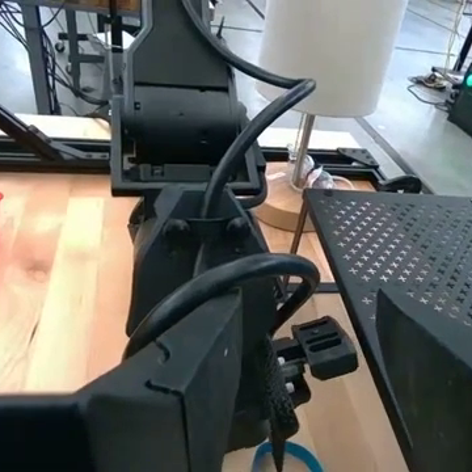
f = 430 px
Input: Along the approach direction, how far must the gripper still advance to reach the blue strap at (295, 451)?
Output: The blue strap at (295, 451): 6.6 in.
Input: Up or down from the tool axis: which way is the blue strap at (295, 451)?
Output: Shift down.
